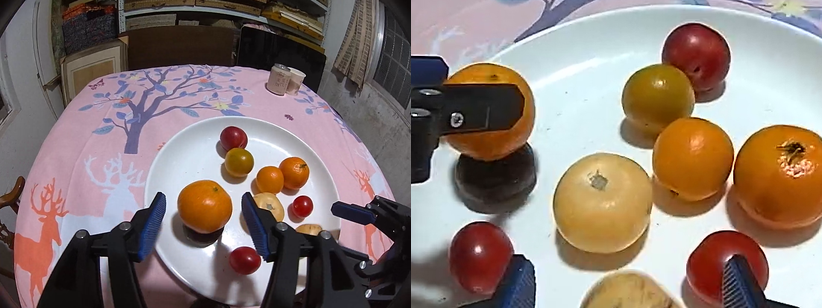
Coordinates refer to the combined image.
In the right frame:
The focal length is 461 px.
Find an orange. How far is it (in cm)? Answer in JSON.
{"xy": [499, 144], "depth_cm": 20.0}
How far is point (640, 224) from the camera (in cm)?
18.3
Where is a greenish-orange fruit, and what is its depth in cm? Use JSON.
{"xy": [659, 98], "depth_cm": 22.4}
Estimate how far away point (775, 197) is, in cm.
17.3
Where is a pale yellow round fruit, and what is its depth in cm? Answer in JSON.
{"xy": [603, 203], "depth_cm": 17.9}
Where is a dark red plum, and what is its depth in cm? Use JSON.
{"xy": [696, 57], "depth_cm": 24.2}
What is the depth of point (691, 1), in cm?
36.6
